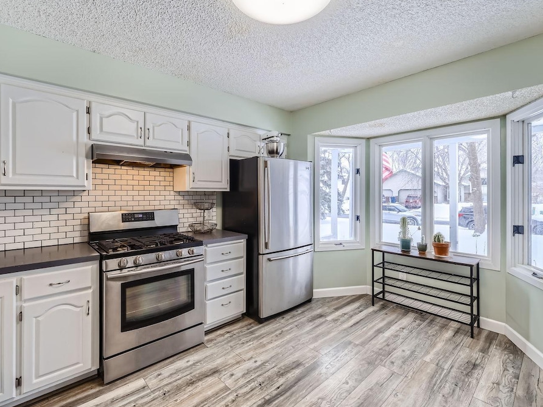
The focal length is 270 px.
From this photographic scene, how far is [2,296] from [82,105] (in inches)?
59.1

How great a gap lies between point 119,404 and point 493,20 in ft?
11.9

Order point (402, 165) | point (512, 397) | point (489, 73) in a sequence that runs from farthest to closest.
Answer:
point (402, 165) → point (489, 73) → point (512, 397)

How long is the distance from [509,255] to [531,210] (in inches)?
19.4

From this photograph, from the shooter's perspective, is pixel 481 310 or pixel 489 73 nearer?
pixel 489 73

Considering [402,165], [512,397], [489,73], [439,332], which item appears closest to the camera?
[512,397]

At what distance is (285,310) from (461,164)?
2.64 meters

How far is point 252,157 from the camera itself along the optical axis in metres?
3.04

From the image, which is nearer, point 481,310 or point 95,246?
point 95,246

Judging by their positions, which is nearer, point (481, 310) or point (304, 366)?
point (304, 366)

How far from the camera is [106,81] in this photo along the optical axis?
2372 mm

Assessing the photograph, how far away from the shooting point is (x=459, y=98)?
2.30m

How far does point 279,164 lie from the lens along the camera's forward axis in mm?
3017

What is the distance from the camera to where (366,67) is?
2.49 m

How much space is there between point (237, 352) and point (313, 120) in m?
2.87

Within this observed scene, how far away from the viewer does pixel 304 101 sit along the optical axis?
11.3 ft

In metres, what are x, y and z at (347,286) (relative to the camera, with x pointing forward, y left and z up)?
(3.73, -1.08, -1.17)

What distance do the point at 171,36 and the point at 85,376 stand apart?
104 inches

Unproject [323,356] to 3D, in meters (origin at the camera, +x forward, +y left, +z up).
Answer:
(2.33, -0.46, -1.34)

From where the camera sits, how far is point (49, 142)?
212 centimetres

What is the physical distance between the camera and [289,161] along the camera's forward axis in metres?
3.11

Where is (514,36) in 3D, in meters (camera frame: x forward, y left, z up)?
(1.94, -1.83, 1.26)

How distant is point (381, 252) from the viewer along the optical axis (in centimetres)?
337
